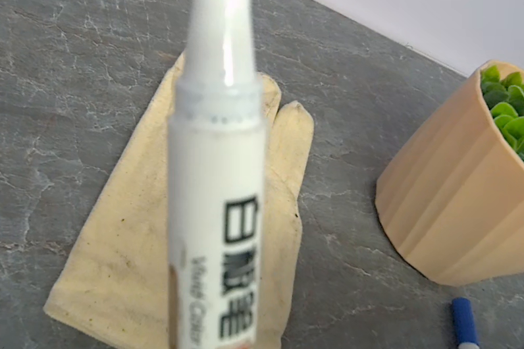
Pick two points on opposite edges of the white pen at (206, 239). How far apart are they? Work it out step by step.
Real size ≈ 1.2 cm
Edge pixels: (168, 238), (259, 241)
Size in pixels = √((259 - 168)² + (241 - 238)²) = 91 px
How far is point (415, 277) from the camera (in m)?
0.355
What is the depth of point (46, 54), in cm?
32.4
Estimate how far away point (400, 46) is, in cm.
55.8
